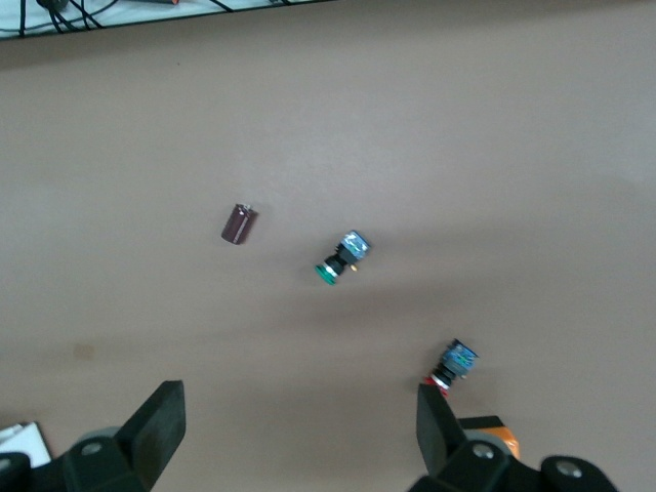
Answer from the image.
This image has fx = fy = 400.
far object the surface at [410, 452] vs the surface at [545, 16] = the surface at [410, 452]
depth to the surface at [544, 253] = 558mm
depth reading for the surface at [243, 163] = 558mm
